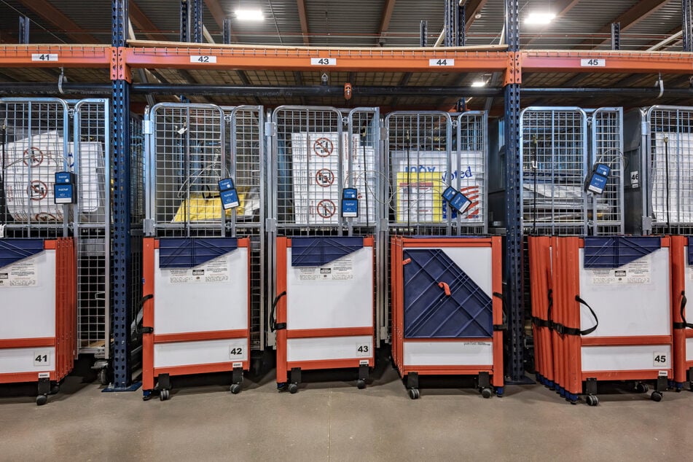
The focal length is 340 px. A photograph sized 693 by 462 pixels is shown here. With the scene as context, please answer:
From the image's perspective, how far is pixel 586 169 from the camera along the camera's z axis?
299 centimetres

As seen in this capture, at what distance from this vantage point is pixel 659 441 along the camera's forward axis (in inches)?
79.7

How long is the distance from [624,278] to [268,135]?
9.80 feet

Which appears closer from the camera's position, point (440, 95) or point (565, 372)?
point (565, 372)

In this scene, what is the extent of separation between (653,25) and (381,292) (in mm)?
6388

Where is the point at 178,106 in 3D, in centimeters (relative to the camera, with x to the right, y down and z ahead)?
(-138, -103, 279)

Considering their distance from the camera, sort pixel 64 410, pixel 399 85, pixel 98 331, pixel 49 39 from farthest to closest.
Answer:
pixel 49 39
pixel 399 85
pixel 98 331
pixel 64 410

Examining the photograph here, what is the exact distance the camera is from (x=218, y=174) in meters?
3.02

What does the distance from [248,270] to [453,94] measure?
2.36 meters

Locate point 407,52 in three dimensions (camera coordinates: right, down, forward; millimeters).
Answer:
(507, -1475, 2799)

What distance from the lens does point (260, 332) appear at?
290 cm

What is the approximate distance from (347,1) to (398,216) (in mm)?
3584

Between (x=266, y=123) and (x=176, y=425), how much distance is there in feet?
7.67

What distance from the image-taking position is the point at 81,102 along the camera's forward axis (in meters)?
2.78

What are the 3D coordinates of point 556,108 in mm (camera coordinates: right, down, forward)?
(1841, -1071, 2967)

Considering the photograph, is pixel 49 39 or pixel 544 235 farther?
pixel 49 39

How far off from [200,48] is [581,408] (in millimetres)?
3940

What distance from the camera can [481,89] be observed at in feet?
9.73

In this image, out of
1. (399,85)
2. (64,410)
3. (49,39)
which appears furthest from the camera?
(49,39)

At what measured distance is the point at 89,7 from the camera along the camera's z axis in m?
4.79

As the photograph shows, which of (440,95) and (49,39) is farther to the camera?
(49,39)

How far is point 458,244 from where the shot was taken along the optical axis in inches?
103

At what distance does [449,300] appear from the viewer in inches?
102
